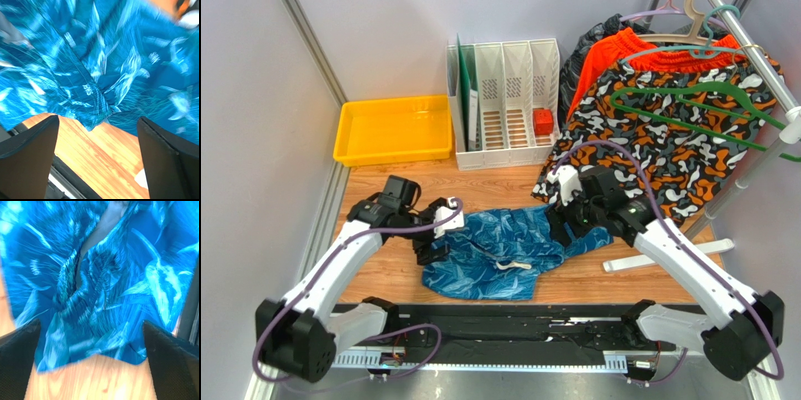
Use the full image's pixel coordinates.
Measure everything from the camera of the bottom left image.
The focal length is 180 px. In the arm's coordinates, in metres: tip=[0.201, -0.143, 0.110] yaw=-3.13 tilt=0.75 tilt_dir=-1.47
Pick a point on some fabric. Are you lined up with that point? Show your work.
Fabric: pixel (100, 283)
Where the gripper would land if lowered vertically: (93, 318)
Gap right in the image ≈ 0.005 m
Gap up in the image ≈ 0.033 m
Image right, in the arm's axes = (cos(yaw), sin(yaw)) = (cos(-3.13), sin(-3.13)) = (-1.000, -0.012)
Image up, in the arm's axes = (-sin(yaw), cos(yaw)) = (0.012, -1.000)
Move = gap right × image right + gap up × image up = 0.005 × (-1.000, -0.012) + 0.033 × (0.012, -1.000) = (-0.005, -0.033) m
Goal = tip + move = (0.201, -0.143) + (-0.005, -0.033) = (0.196, -0.176) m
Length of the move = √((-0.005)² + (-0.033)²) = 0.033 m
Lined up (within 0.02 m)? 0.033 ≥ 0.02, so no
